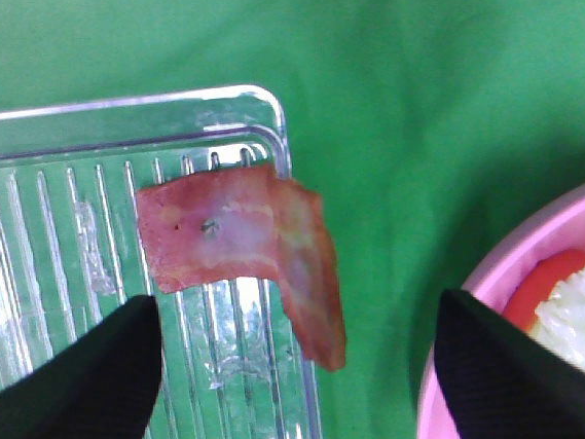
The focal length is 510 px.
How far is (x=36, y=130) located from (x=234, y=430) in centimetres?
14.2

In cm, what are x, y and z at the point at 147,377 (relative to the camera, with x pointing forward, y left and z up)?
(11.1, 3.1, -3.4)

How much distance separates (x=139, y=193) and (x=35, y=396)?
0.396 feet

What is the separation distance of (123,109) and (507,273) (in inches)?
5.91

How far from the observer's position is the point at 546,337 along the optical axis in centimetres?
17.8

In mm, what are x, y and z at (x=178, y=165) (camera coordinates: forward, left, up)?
(190, 43, 20)

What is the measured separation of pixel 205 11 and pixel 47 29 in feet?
0.185

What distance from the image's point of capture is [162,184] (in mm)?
191

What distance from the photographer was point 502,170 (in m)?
0.190

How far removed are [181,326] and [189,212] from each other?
4.8cm

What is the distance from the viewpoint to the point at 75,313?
20.4 centimetres

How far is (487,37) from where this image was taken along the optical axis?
7.07 inches

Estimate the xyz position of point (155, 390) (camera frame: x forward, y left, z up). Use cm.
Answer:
(11.7, 3.1, -3.8)

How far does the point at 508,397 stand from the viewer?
0.088 metres

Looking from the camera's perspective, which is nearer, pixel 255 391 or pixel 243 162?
pixel 243 162

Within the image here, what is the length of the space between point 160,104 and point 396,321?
12.3 centimetres

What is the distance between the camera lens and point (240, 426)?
215 millimetres

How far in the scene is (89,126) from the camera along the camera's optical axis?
18.7cm

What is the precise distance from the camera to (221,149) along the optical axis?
0.188 meters

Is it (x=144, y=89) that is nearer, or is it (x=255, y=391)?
(x=144, y=89)
